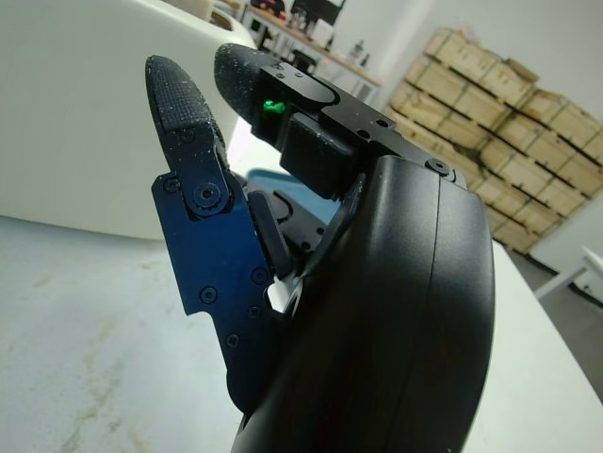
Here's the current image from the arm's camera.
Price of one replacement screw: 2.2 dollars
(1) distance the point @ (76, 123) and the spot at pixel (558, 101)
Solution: ~323.1 cm
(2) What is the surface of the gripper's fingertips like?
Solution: They have a fine, bumpy, grid-like texture with pale specks on it.
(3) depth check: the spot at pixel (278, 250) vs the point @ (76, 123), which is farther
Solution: Farther: the point @ (76, 123)
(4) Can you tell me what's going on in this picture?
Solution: A black robotic gripper is seen close up over a white surface, with a big white curved object beside it and stacked wooden crates in the background.
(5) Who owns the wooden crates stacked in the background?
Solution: The photo doesn't show who owns them, so I can't tell.
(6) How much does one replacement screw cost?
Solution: 2.2 dollars
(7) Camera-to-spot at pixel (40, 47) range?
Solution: It's 13.0 cm away.
